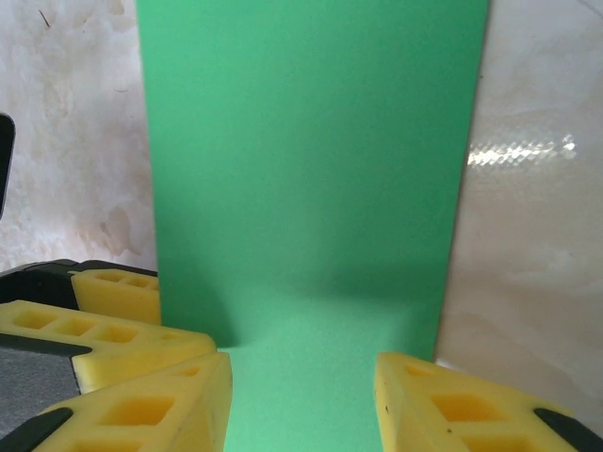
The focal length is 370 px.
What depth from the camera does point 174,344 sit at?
0.111 metres

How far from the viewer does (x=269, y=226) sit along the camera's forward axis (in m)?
0.107

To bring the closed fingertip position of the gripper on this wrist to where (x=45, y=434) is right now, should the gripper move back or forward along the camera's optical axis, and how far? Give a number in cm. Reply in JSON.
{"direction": "back", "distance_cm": 3.7}

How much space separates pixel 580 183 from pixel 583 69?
0.021 metres

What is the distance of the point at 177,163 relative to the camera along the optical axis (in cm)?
11.6

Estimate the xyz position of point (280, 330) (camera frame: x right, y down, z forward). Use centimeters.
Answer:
(-0.7, 3.1, 11.4)

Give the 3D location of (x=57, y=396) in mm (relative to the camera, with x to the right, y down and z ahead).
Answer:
(-62, 42, 93)

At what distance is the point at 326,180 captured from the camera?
0.099 m

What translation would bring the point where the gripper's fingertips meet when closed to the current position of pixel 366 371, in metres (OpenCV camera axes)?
(0.018, 0.005, 0.013)

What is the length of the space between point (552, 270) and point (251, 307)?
81mm

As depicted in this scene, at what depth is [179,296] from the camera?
12.6 centimetres

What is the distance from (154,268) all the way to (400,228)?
13.7 centimetres

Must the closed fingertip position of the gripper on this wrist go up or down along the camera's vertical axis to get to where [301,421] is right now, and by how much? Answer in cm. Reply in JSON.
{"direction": "down", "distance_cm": 2.7}

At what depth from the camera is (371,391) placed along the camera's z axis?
0.107 meters

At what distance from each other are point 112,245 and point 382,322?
0.169 m

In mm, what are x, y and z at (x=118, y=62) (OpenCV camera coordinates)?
(-81, -74, 163)

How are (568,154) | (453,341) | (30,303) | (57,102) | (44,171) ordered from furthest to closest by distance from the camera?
(44,171) → (57,102) → (30,303) → (453,341) → (568,154)

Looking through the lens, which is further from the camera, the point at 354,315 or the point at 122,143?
the point at 122,143

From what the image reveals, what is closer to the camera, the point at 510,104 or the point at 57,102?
the point at 510,104

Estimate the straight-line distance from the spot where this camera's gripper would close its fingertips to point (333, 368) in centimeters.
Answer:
2.0

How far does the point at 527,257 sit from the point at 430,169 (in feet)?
0.093

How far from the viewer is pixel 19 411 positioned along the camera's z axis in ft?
0.302

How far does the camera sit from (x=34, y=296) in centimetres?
13.4

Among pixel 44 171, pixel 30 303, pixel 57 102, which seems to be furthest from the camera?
pixel 44 171

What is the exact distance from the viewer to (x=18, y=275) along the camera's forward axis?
133mm

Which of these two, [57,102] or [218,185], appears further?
[57,102]
